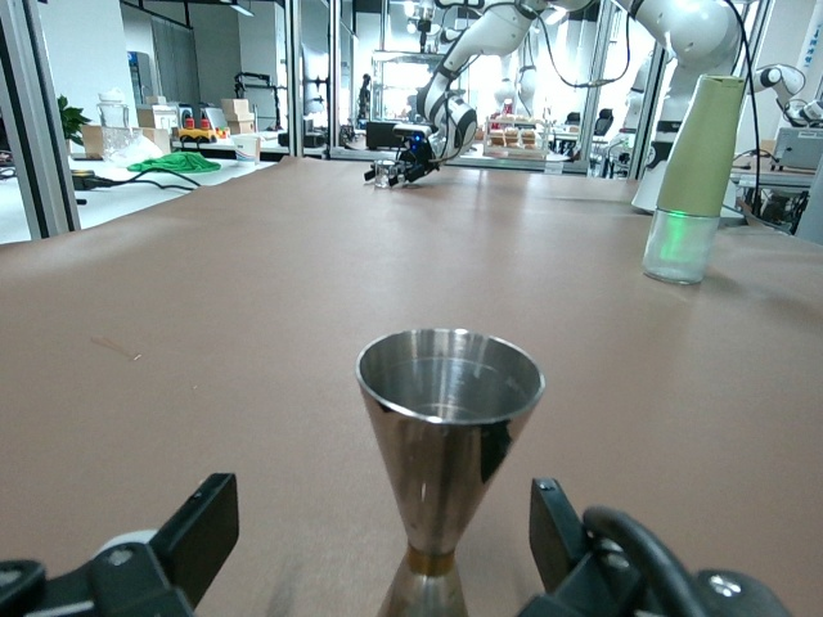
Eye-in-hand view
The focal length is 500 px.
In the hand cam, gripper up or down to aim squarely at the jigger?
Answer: Up.
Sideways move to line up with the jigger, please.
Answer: 21mm right.
